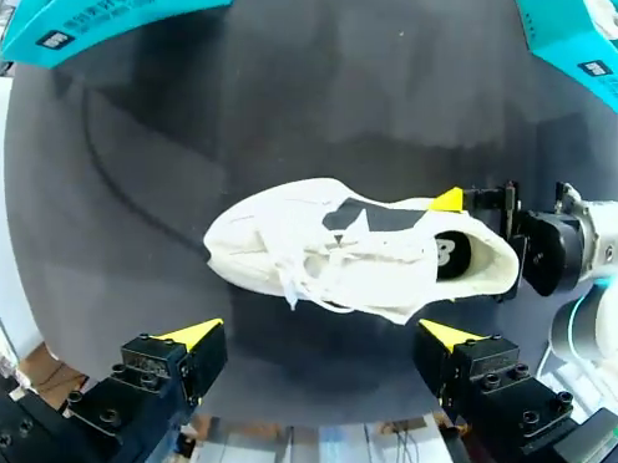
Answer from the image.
Q1. Say how much deeper pixel (528,360) sits than pixel (304,64).
A1. The gap is 119 millimeters.

Q2. Give me the range from the camera to pixel (163,207).
A2. I'd say 278 millimeters.

Q3. the depth at pixel (253,237)?
A3. It's 220 millimeters away.

